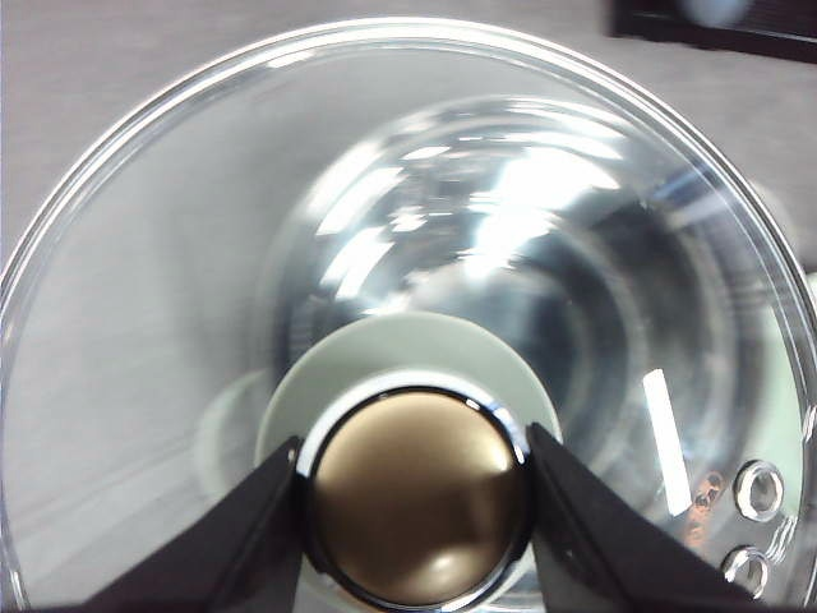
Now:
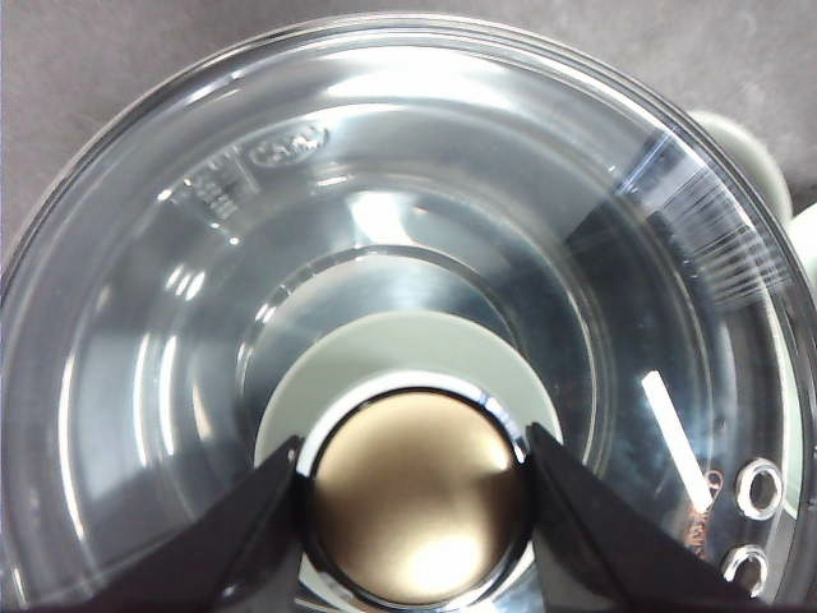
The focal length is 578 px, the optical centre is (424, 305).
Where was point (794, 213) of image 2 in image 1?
out of view
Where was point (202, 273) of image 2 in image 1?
[388, 242]
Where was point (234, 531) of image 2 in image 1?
on the gripper
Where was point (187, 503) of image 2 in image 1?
hidden
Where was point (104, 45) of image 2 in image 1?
[320, 105]
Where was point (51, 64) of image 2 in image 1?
[283, 112]
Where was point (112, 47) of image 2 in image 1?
[326, 107]
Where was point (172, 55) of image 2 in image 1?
[365, 117]
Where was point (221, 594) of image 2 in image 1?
on the gripper
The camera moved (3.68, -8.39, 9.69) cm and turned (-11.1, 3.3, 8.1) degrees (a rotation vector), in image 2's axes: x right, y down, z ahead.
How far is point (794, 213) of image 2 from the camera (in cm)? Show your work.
In image 1: out of view, so can't triangulate
Estimated depth: about 34.1 cm
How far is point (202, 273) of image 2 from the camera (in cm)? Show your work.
In image 1: (388, 242)
Lens distortion: small
With the camera's turn undone = (388, 242) rotated by (11.1, -3.3, -8.1) degrees = (335, 133)
Disparity in y = 133 - 273 = -140 px
Pixels from centre = 133 - 305 = -172 px
Depth = (focal length * move down - pixels from centre * move ahead) / disparity = (578 * (-8.39) - (-172) * 9.69) / (-140) = (-4849.42 - (-1666.68)) / (-140) = -3182.74 / (-140) = 22.7 cm
